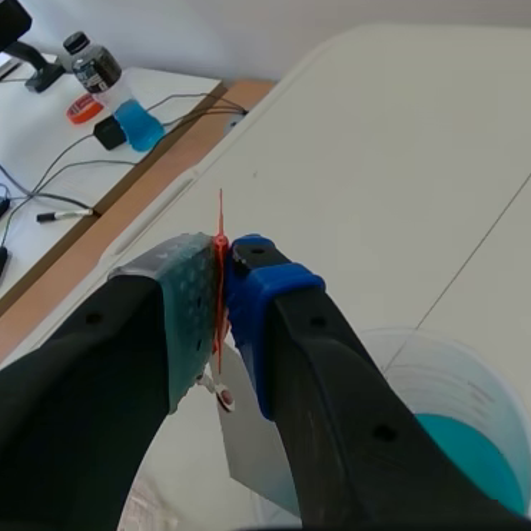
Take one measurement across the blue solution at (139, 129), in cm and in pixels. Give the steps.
True size: about 8.5 cm
Endpoints: (119, 108), (154, 144)
Apparent size = sqrt((154 - 119)^2 + (144 - 108)^2) = 50 px
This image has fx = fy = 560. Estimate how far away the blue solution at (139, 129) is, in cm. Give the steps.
Distance from the camera = focal length * true size / apparent size = 560 * 8.5 / 50 = 95.2 cm
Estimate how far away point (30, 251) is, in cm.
95.2
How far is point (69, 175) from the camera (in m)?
1.071
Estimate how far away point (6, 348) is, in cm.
82.6
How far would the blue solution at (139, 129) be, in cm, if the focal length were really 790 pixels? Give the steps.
Distance from the camera = focal length * true size / apparent size = 790 * 8.5 / 50 = 134.3 cm
